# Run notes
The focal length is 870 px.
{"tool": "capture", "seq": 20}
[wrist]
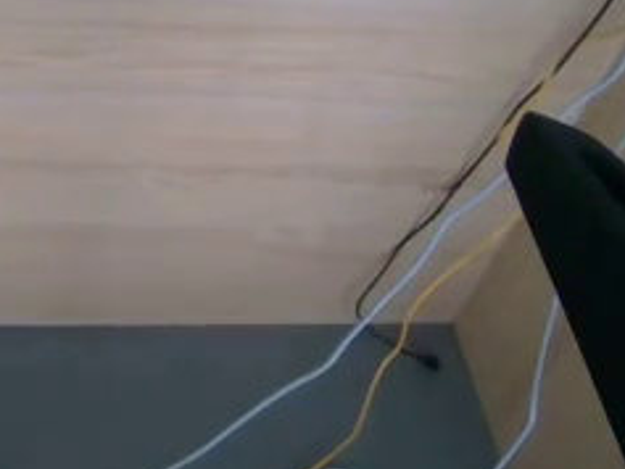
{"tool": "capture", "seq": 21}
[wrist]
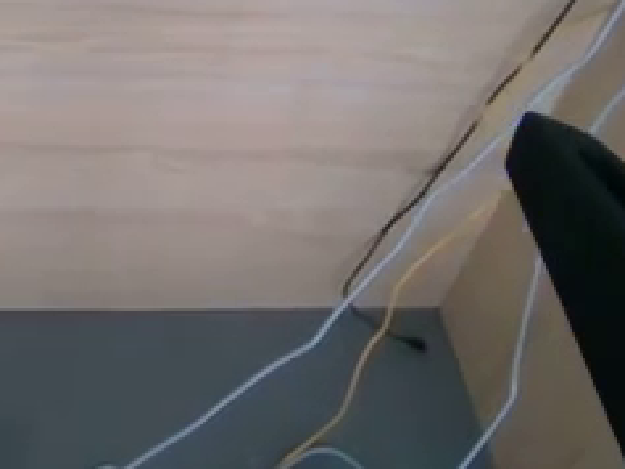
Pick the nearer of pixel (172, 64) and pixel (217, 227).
It's pixel (172, 64).
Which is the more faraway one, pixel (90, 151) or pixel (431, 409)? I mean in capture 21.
Pixel (431, 409) is the more distant one.
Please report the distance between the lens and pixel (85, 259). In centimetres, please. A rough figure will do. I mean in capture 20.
Maybe 107 cm.
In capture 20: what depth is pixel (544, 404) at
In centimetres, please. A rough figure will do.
It's roughly 115 cm from the lens.
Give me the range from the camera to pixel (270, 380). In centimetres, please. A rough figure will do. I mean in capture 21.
Around 121 cm.
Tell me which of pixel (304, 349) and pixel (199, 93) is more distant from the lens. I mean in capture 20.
Pixel (304, 349) is the more distant one.
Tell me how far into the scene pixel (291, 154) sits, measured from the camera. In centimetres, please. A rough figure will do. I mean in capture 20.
100 cm or so.
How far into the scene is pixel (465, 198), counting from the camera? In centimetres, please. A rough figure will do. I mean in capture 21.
It's about 118 cm away.
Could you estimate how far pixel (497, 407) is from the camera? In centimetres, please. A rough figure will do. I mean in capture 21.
I'd say 123 cm.
